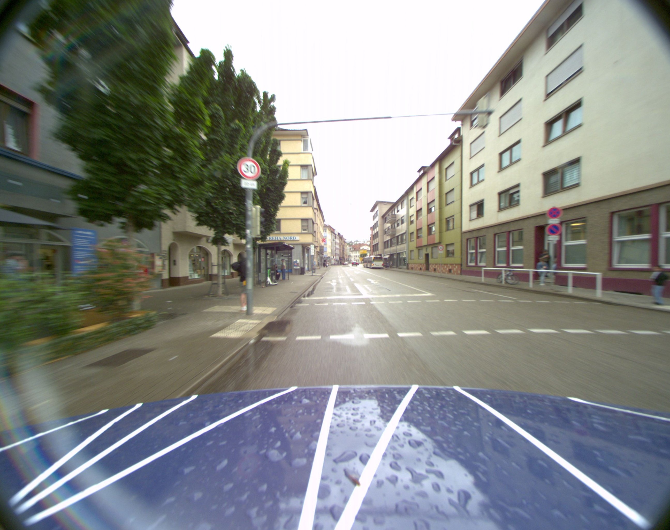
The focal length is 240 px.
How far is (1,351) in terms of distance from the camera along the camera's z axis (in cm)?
301

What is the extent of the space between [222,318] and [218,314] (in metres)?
0.60

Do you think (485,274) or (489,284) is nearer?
(489,284)

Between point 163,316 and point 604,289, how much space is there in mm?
18307

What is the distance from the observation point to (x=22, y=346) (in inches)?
128

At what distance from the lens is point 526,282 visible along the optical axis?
51.7 ft

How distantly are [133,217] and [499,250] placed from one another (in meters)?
22.1

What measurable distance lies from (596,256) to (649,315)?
530cm

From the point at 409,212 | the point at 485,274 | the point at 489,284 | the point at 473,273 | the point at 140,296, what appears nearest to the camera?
the point at 140,296

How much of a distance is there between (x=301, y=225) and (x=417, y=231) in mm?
19071

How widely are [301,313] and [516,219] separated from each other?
1703 centimetres

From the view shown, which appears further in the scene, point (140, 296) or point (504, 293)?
point (504, 293)

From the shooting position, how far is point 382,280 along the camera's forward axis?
62.4 feet

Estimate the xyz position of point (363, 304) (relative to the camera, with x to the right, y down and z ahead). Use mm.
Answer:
(1054, 1443, 9224)

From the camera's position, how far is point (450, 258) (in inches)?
1040

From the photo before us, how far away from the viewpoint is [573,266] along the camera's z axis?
12.8m

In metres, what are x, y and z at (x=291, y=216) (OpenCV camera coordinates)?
(-5.25, -5.98, 27.79)

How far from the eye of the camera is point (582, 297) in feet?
33.4

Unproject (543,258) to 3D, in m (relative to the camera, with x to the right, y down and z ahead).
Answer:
(12.96, -0.57, 14.72)

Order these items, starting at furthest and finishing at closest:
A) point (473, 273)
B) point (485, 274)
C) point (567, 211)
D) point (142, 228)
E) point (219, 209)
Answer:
point (473, 273) > point (485, 274) > point (567, 211) > point (219, 209) > point (142, 228)

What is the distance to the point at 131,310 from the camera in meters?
4.62

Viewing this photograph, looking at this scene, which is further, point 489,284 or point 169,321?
point 489,284

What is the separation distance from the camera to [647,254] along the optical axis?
9.93 metres
